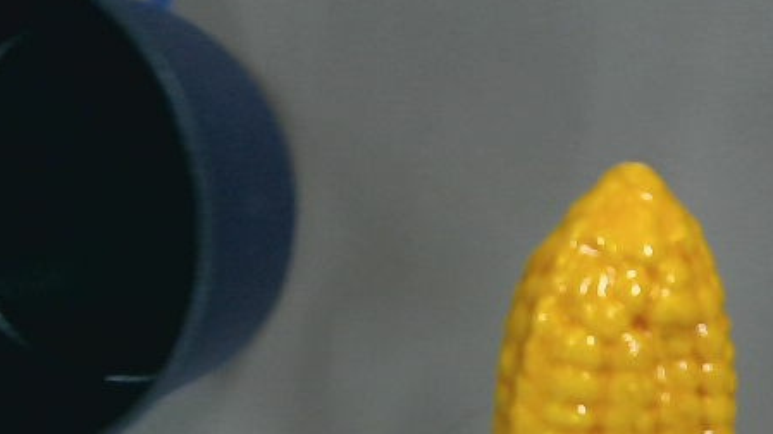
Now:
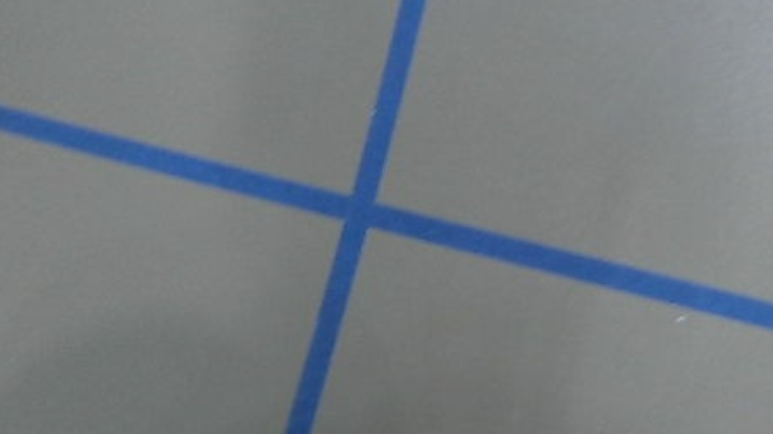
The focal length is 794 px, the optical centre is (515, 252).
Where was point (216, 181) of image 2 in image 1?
out of view
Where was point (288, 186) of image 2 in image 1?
out of view
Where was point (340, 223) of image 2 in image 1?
out of view
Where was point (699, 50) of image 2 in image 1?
out of view
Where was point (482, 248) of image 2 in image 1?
out of view
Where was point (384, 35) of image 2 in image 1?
out of view
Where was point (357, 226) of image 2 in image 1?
out of view
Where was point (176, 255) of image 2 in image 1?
out of view
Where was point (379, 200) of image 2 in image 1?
out of view
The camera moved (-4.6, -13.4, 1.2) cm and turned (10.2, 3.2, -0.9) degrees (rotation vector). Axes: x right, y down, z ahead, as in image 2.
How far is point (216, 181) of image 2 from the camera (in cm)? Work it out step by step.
Match in image 1: out of view, so can't triangulate
Estimated depth ~ 32.4 cm
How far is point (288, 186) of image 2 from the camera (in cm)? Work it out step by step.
Match in image 1: out of view, so can't triangulate
Estimated depth ~ 32.2 cm
